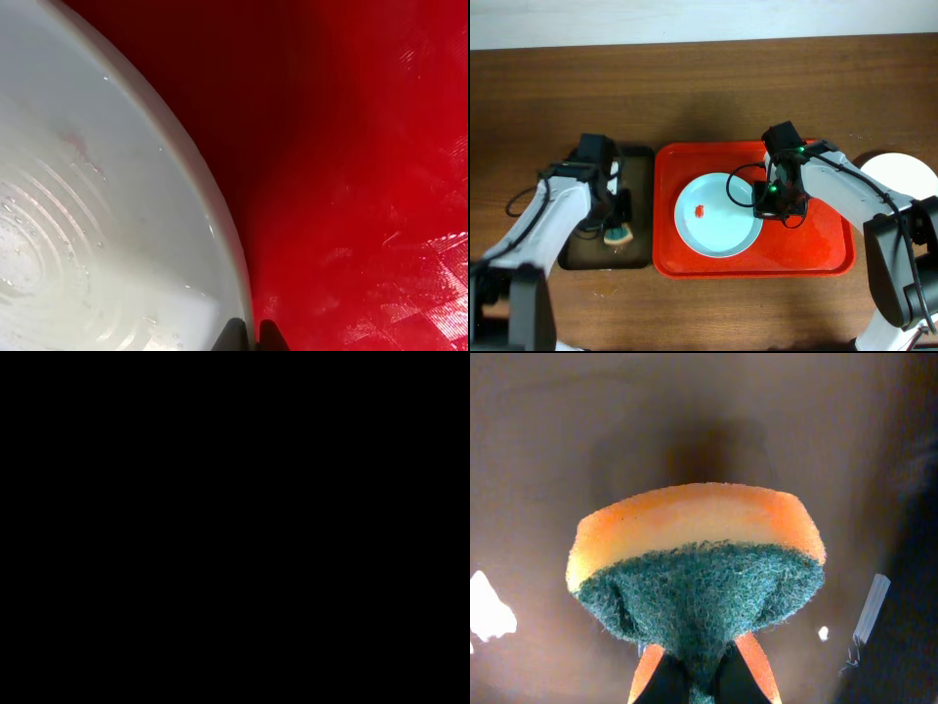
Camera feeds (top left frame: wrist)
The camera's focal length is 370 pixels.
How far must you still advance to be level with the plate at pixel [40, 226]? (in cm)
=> 2.4 cm.
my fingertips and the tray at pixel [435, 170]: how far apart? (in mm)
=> 60 mm.
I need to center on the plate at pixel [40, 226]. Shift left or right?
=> Left.
